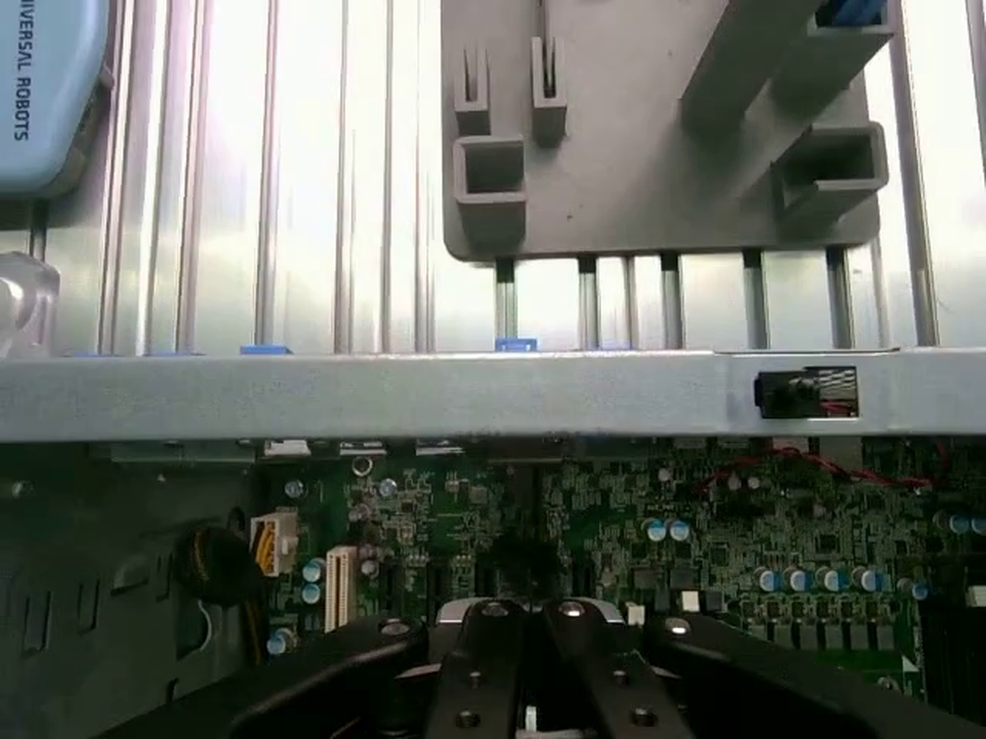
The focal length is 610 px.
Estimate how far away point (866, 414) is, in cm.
11.5
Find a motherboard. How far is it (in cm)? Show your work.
Position in the image: (812, 553)
Edge pixels: (298, 548), (953, 569)
Apparent size = sqrt((953 - 298)**2 + (569 - 548)**2) = 655 px
Physical size ~ 27.7 cm
Depth = focal length * physical size / apparent size = 610 * 27.7 / 655 = 25.8 cm
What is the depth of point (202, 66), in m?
0.319
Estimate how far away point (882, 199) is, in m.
0.296
